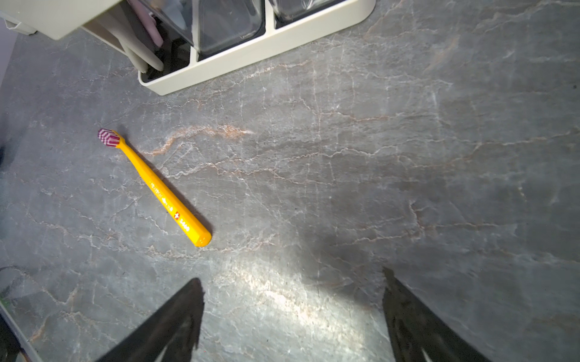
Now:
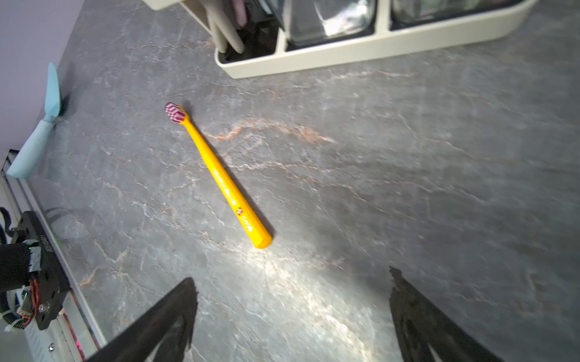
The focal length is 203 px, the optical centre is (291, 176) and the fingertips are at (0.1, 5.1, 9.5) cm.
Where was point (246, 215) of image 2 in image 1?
[183, 217]
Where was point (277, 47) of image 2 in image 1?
[191, 59]
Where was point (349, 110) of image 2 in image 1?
[261, 103]
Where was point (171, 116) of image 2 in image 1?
[105, 142]
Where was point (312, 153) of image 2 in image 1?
[236, 147]
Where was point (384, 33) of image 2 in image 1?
[272, 31]
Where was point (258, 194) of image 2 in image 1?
[195, 196]
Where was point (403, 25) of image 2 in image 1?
[286, 22]
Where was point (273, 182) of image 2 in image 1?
[206, 182]
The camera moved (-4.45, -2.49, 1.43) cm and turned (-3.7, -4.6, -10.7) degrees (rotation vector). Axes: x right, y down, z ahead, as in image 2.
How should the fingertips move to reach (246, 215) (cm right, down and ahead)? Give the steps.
In image 1: (183, 217)
Lens distortion: small
Without the rotation = (183, 217) rotated by (3.7, 4.6, 10.7) degrees = (200, 184)
Shift in x = 200 - 246 = -46 px
Pixels from centre = 200 - 291 = -91 px
Depth = (focal length × move right - pixels from centre × move ahead) / shift = (203 × (-4.45) - (-91) × 1.43) / (-46) = (-903.35 - (-130.13)) / (-46) = -773.22 / (-46) = 16.8 cm
Right of the camera ≈ -3.7 cm
Down from the camera ≈ 3.0 cm
Offset = (right, down, depth) - fingertips = (-3.7, 3.0, 16.8) - (0.1, 5.1, 9.5) = (-3.8, -2.1, 7.3) cm
Would closing now pinch that exact spot? no
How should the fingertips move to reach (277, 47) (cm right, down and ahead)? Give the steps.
In image 1: (191, 59)
Lens distortion: small
Without the rotation = (191, 59) rotated by (3.7, 4.6, 10.7) degrees = (231, 29)
Shift in x = 231 - 277 = -46 px
Pixels from centre = 231 - 291 = -60 px
Depth = (focal length × move right - pixels from centre × move ahead) / shift = (203 × (-4.45) - (-60) × 1.43) / (-46) = (-903.35 - (-85.8)) / (-46) = -817.55 / (-46) = 17.8 cm
Right of the camera ≈ -1.2 cm
Down from the camera ≈ -10.5 cm
Offset = (right, down, depth) - fingertips = (-1.2, -10.5, 17.8) - (0.1, 5.1, 9.5) = (-1.3, -15.6, 8.3) cm
Would closing now pinch that exact spot? no
